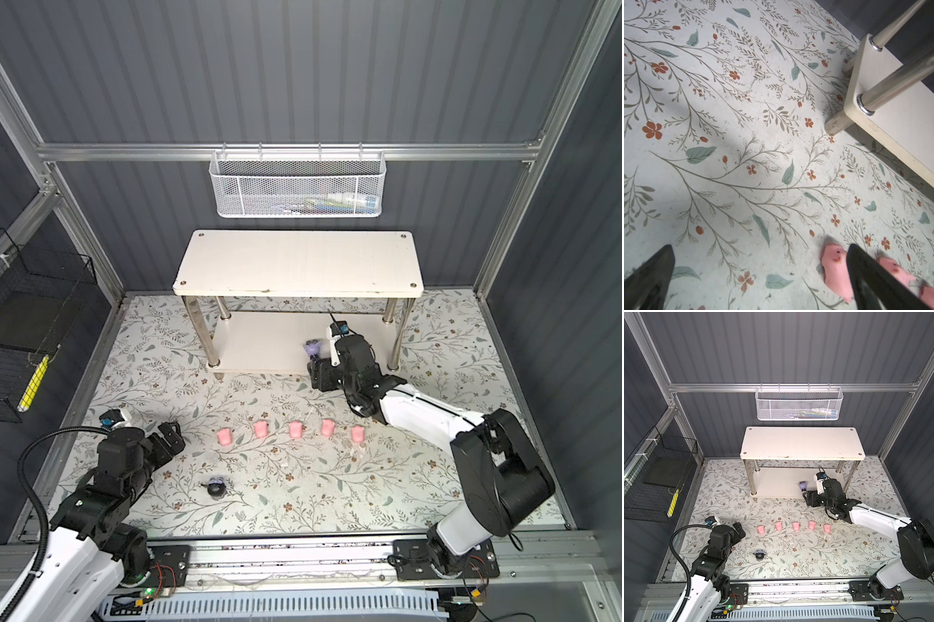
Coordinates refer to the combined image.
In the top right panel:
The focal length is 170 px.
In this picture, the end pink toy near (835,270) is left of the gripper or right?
right
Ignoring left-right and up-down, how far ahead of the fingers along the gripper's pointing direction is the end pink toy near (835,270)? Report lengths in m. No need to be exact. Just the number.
0.05
